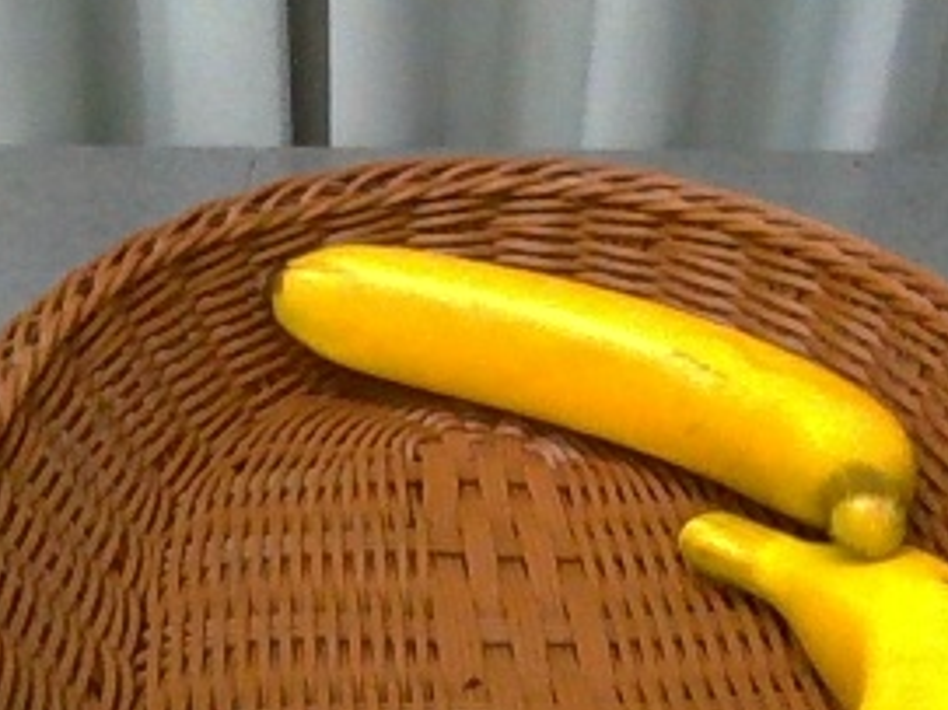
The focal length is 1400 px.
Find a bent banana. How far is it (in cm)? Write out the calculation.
Pixel: (645, 375)
Edge pixels: (296, 258), (911, 482)
Size in the image = sqrt((911 - 296)^2 + (482 - 258)^2) = 655 px
Actual size ≈ 17.5 cm
Distance from the camera = focal length * actual size / size in the image = 1400 * 17.5 / 655 = 37.4 cm
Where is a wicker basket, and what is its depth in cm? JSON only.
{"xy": [316, 697], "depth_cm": 31.0}
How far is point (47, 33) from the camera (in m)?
0.640
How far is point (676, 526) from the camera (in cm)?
36.0
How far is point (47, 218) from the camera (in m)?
0.567
